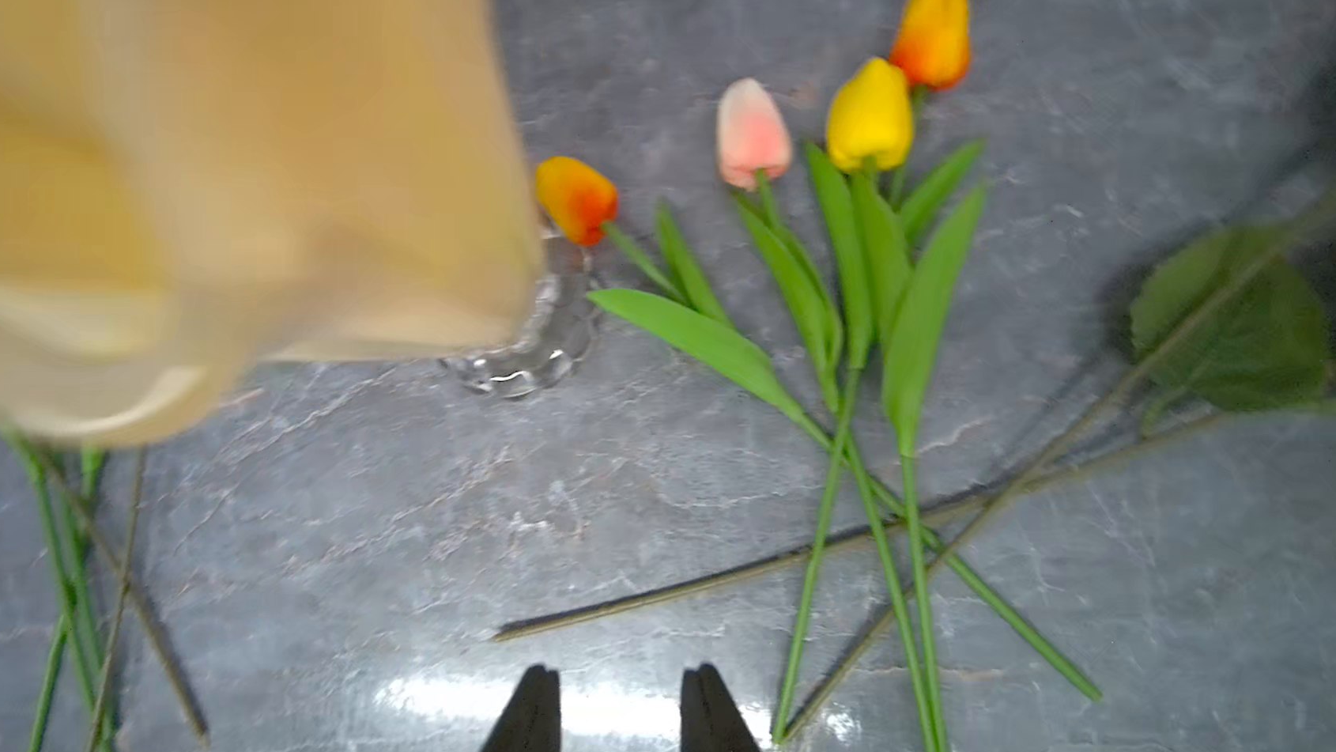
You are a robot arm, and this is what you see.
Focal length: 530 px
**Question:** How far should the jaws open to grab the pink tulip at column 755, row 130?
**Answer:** Approximately 3.3 cm.

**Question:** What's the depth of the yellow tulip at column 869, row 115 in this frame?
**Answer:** Approximately 23.6 cm.

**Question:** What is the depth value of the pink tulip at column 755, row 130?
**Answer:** Approximately 24.7 cm.

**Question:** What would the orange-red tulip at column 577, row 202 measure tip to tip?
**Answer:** Approximately 4.3 cm.

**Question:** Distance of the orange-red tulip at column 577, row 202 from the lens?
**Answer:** Approximately 25.3 cm.

